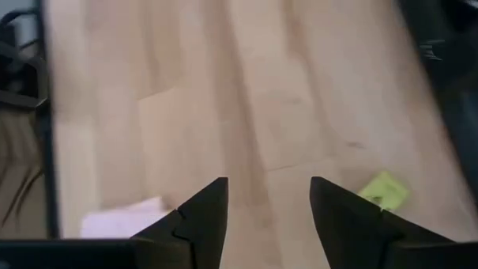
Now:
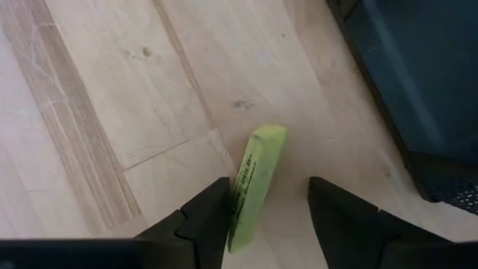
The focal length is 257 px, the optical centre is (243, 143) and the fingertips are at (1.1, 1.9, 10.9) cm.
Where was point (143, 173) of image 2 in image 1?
[277, 175]
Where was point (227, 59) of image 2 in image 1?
[353, 117]
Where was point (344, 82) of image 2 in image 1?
[435, 146]
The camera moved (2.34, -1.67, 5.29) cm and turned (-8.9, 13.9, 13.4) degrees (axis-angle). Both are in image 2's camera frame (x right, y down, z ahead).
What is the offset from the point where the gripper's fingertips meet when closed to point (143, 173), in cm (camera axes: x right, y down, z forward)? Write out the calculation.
Match in image 1: (277, 175)
Lens distortion: small
Without the rotation = (277, 175) rotated by (8.9, -13.9, -13.4) degrees = (217, 134)
Shift in x = 217 − 143 = 74 px
Pixels from centre = 217 − 243 = -26 px
Depth = (focal length × move right − pixels from centre × move ahead) / shift = (257 × 2.34 − (-26) × 5.29) / 74 = (601.38 − (-137.54)) / 74 = 738.92 / 74 = 10.0 cm
Right of the camera = (x − centre x) × depth / focal length = (143 − 243) × 10.0 / 257 = -3.9 cm
Down from the camera = (y − centre y) × depth / focal length = (173 − 143) × 10.0 / 257 = 1.2 cm
Offset = (right, down, depth) − fingertips = (-3.9, 1.2, 10.0) − (1.1, 1.9, 10.9) = (-5.0, -0.7, -0.9) cm
Between the fingers? maybe
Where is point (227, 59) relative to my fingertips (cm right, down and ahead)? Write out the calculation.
Match in image 1: (353, 117)
Lens distortion: small
Without the rotation = (353, 117) rotated by (8.9, -13.9, -13.4) degrees = (275, 62)
Shift in x = 275 − 227 = 48 px
Pixels from centre = 275 − 243 = 32 px
Depth = (focal length × move right − pixels from centre × move ahead) / shift = (257 × 2.34 − 32 × 5.29) / 48 = (601.38 − 169.28) / 48 = 432.1 / 48 = 9.0 cm
Right of the camera = (x − centre x) × depth / focal length = (227 − 243) × 9.0 / 257 = -0.6 cm
Down from the camera = (y − centre y) × depth / focal length = (59 − 143) × 9.0 / 257 = -2.9 cm
Offset = (right, down, depth) − fingertips = (-0.6, -2.9, 9.0) − (1.1, 1.9, 10.9) = (-1.7, -4.8, -1.9) cm
Between the fingers? no
